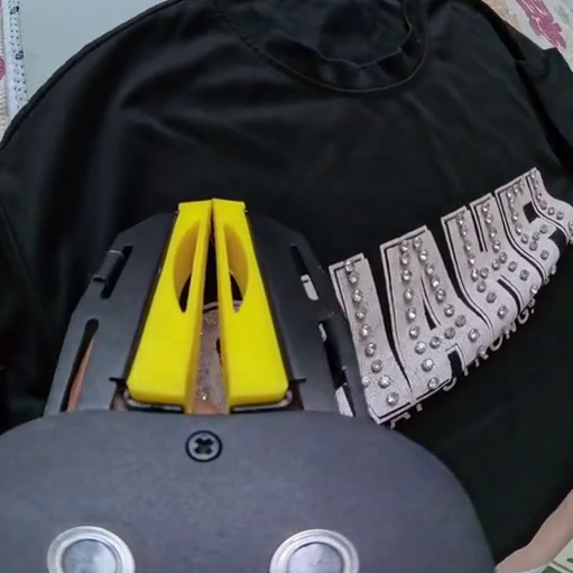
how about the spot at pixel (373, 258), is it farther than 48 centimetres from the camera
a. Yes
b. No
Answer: b
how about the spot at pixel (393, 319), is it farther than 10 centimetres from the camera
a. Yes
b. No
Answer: a
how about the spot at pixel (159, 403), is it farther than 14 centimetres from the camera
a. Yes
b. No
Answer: b
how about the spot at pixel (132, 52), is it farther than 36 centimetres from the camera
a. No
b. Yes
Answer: a
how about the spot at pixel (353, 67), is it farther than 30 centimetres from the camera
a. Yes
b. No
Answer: b
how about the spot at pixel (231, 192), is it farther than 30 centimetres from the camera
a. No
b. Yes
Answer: a
